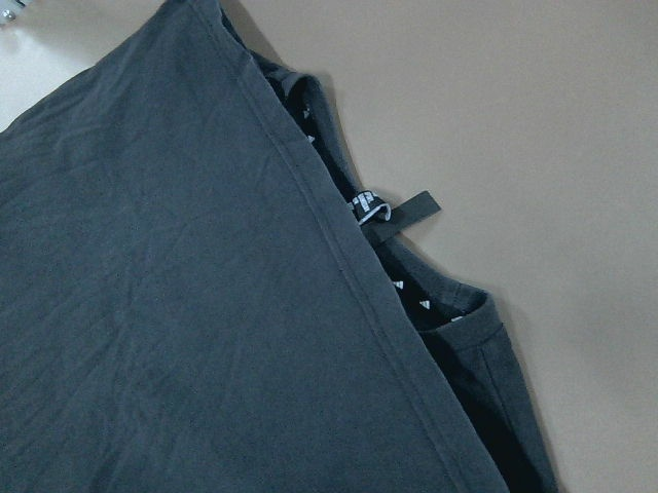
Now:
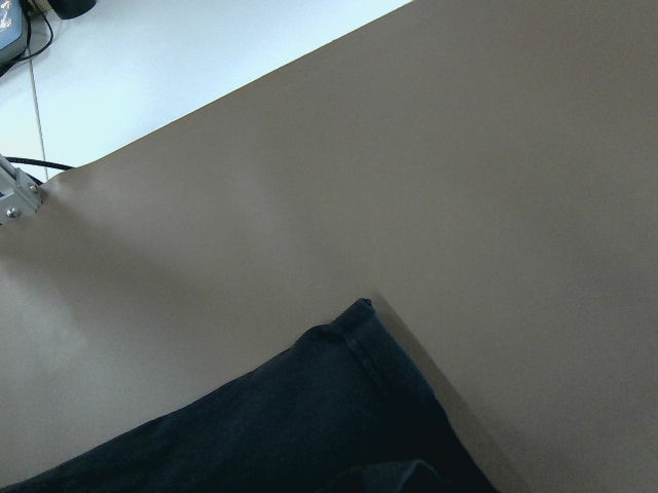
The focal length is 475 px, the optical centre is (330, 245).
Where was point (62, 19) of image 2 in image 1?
out of view
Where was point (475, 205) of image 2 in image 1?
out of view
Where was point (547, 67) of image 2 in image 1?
out of view
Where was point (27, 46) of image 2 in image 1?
out of view
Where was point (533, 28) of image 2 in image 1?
out of view
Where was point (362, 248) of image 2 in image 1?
out of view
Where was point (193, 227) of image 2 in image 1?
out of view
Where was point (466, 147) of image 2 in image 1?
out of view
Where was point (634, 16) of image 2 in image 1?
out of view
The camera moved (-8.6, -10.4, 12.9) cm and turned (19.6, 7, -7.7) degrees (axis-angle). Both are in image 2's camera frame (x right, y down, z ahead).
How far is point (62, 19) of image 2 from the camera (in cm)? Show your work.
In image 1: out of view, so can't triangulate
Depth ≈ 79.2 cm
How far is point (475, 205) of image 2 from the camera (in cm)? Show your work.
In image 1: out of view, so can't triangulate
Depth ≈ 29.9 cm
